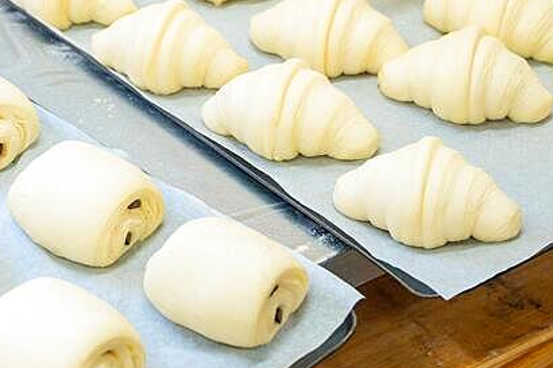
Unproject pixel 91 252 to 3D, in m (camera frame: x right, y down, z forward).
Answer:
(-0.18, 0.07, 1.28)

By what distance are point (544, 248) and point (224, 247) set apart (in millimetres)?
323

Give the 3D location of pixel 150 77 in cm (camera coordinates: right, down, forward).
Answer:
(-14, -12, 152)

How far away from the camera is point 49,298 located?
46.0 inches

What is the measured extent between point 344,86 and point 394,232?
11.6 inches

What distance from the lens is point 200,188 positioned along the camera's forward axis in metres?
1.43

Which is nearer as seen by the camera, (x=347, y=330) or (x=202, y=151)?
(x=347, y=330)

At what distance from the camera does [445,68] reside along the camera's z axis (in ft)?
4.86

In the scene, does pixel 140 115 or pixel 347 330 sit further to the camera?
pixel 140 115

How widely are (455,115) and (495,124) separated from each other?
57 millimetres

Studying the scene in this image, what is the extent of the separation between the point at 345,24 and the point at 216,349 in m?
0.49

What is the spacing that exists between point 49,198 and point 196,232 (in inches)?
5.9

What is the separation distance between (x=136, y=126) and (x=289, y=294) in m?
0.36

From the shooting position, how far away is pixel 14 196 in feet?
4.35

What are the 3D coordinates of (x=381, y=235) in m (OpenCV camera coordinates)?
(0.10, 0.05, 1.36)

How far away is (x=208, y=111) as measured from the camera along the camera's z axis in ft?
4.85

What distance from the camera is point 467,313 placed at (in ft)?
4.95

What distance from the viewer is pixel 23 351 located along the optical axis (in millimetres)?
1116

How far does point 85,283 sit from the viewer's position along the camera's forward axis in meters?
1.29

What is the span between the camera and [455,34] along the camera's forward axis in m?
1.53
